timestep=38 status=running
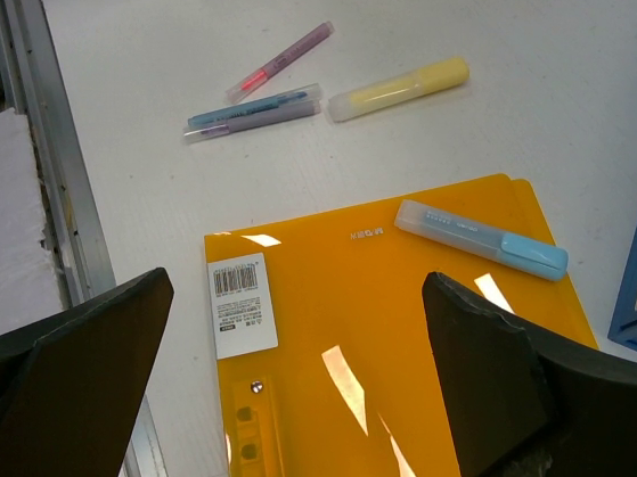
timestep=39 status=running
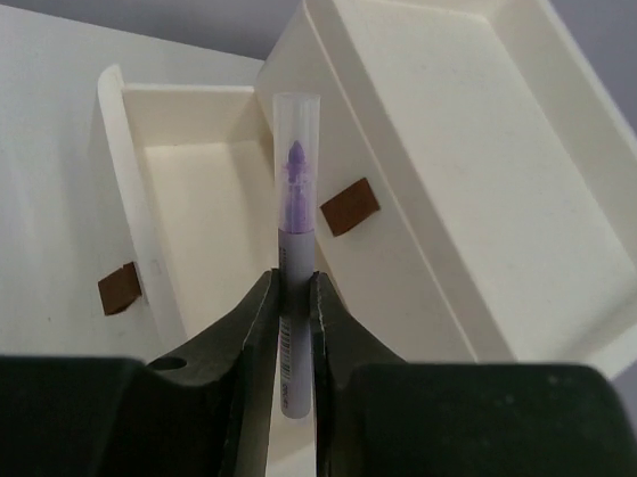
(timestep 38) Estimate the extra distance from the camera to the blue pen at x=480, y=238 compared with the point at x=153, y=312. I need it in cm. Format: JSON {"value_cm": 17.1}
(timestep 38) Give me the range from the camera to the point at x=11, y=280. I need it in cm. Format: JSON {"value_cm": 35.3}
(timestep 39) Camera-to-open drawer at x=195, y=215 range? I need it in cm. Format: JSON {"value_cm": 33.6}
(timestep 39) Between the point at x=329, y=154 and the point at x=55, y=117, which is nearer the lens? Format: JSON {"value": "point at x=329, y=154"}
